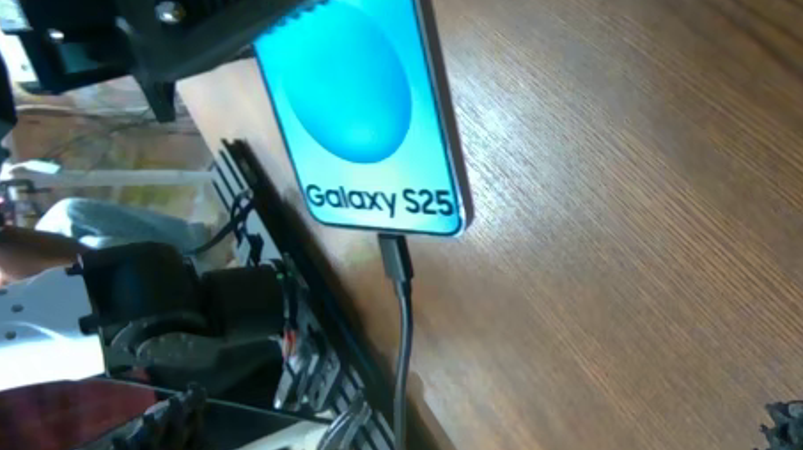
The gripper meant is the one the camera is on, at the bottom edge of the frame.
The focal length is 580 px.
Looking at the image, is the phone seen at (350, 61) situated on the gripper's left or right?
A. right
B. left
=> B
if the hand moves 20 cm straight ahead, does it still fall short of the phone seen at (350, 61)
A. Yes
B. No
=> B
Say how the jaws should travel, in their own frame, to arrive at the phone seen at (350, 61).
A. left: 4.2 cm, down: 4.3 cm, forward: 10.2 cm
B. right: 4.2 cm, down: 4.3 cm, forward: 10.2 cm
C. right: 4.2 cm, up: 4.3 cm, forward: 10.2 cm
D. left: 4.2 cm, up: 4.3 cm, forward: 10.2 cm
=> D
